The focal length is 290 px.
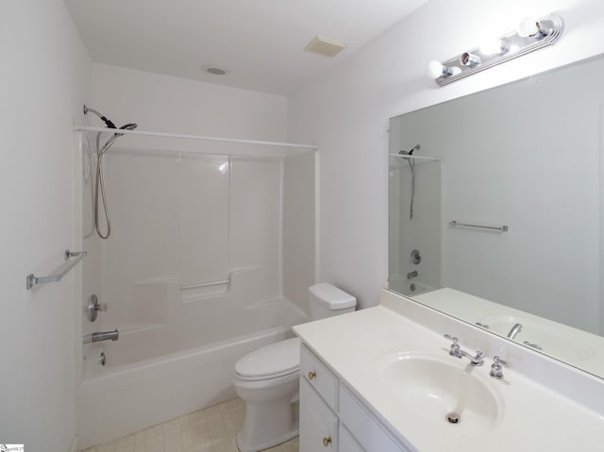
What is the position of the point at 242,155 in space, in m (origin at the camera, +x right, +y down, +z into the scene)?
(-0.56, -0.66, 2.67)

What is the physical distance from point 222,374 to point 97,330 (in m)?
0.99

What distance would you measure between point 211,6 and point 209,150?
127 centimetres

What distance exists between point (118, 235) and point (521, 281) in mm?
2570

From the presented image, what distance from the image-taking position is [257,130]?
274cm

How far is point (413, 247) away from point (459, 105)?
0.71 metres

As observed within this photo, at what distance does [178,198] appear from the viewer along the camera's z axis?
247 centimetres

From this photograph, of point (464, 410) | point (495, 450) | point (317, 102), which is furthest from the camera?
point (317, 102)

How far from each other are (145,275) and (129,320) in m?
0.37

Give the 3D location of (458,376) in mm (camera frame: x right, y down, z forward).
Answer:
(562, 540, 1036)

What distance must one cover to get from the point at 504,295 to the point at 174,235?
91.7 inches

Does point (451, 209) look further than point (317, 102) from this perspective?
No

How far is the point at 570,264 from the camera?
3.15 ft

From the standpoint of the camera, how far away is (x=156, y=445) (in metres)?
1.71

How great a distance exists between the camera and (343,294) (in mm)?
1876

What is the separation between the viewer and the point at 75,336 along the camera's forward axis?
164cm

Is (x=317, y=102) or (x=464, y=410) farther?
(x=317, y=102)

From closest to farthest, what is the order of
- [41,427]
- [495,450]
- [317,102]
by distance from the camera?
[495,450]
[41,427]
[317,102]

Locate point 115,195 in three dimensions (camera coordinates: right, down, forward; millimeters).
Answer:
(-1448, -235, 2236)

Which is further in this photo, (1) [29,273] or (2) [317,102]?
(2) [317,102]

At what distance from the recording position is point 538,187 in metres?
1.03

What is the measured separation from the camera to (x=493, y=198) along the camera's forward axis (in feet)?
3.84

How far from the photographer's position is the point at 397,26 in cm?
154
